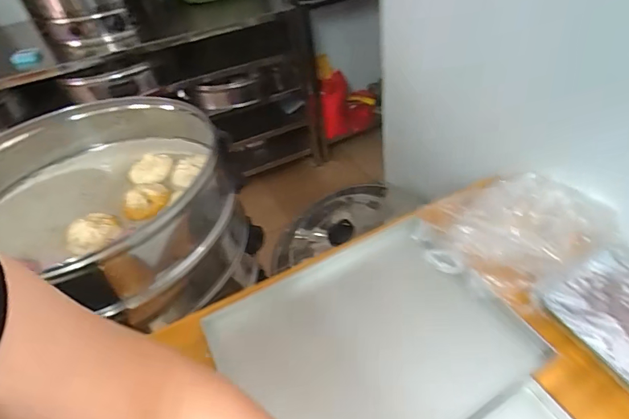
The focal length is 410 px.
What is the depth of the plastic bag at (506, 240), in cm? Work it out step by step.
Opposite edges: (416, 235), (618, 235)
True span ≈ 33.7 cm
Apparent span = 618 − 416 = 202 px
Distance from the camera = focal length × true span ÷ apparent span = 410 × 33.7 ÷ 202 = 68.4 cm
